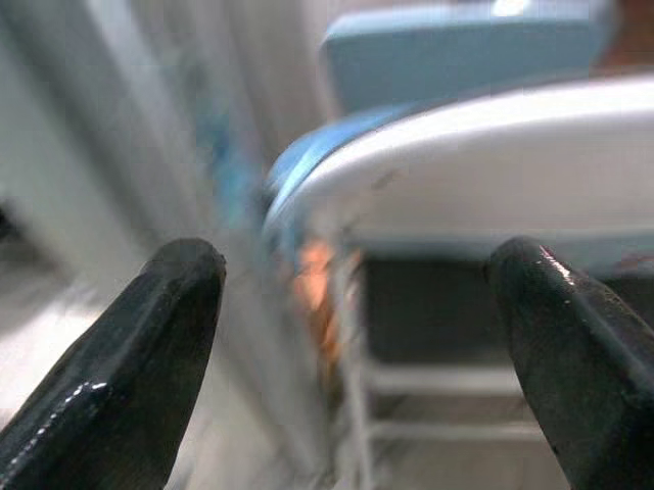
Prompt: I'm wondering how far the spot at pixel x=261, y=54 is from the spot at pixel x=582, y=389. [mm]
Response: That's roughly 915 millimetres.

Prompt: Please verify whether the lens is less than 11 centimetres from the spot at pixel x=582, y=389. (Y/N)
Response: Y.

